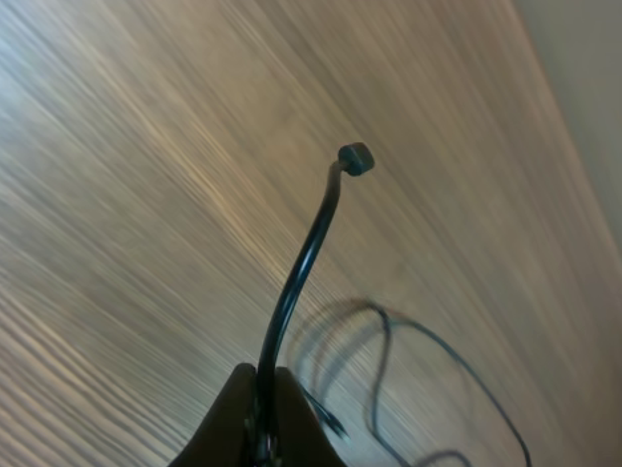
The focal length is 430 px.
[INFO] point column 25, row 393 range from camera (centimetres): 23.6
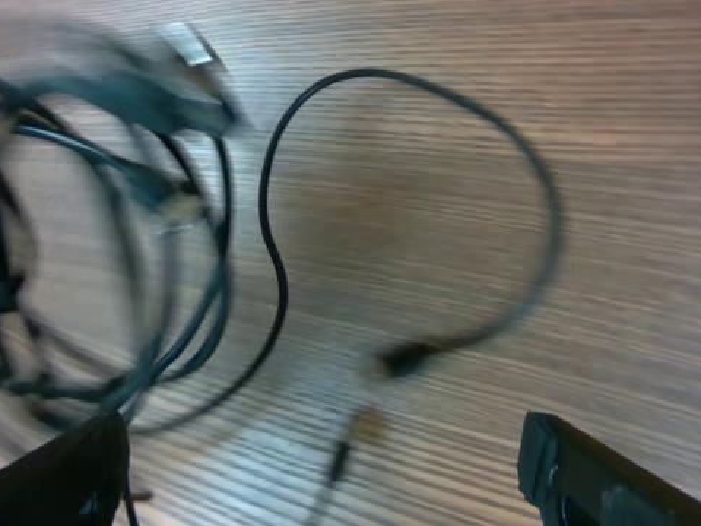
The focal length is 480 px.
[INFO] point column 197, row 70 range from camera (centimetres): 24.6
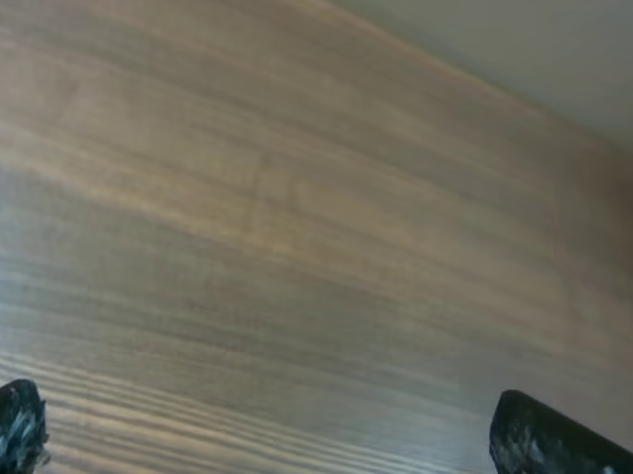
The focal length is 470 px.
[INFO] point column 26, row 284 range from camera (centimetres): 27.8
